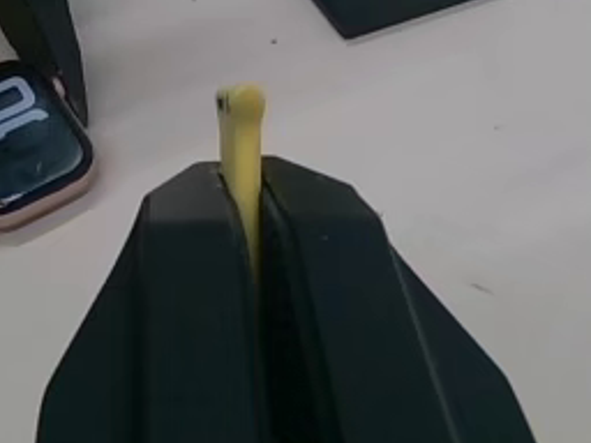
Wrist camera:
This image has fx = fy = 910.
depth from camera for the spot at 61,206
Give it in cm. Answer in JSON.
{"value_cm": 20.6}
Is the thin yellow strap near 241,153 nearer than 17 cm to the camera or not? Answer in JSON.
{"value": true}
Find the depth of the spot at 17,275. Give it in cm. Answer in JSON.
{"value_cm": 19.5}
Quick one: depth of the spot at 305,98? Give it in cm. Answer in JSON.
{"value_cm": 23.3}
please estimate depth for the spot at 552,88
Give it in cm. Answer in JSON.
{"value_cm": 24.1}
